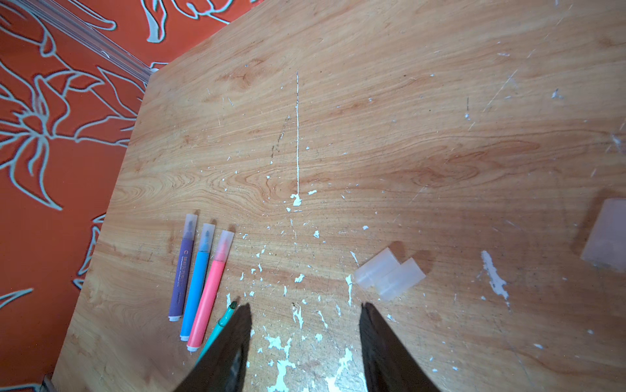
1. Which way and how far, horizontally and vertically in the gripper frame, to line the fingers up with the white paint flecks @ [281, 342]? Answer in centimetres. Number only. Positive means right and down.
[-2, 13]
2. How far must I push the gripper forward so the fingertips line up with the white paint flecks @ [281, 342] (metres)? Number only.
0.07
